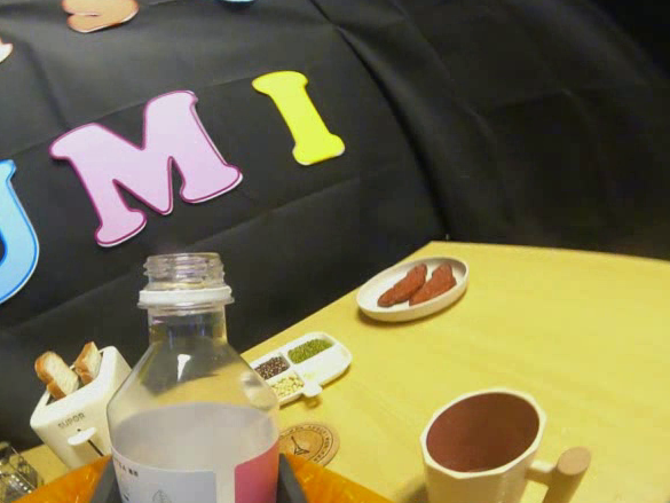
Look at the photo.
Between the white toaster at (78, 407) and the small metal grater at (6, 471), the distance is 0.246m.
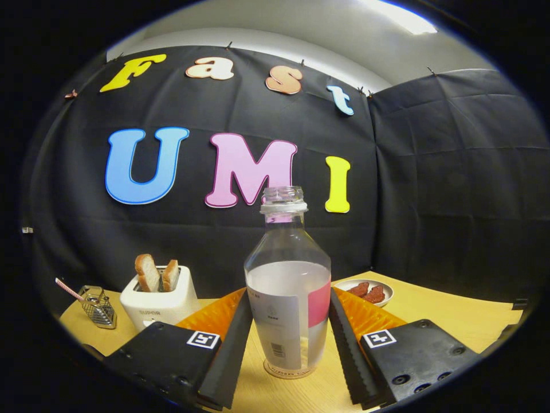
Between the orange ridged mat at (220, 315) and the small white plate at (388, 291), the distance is 0.576m.
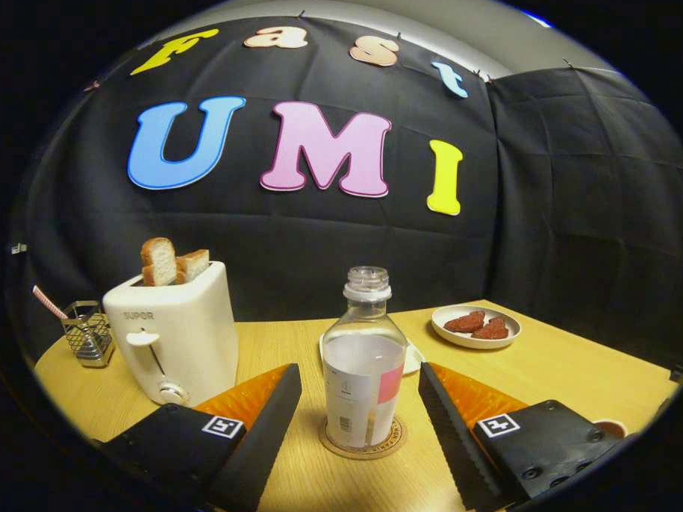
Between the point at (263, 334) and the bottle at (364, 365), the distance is 0.342m.
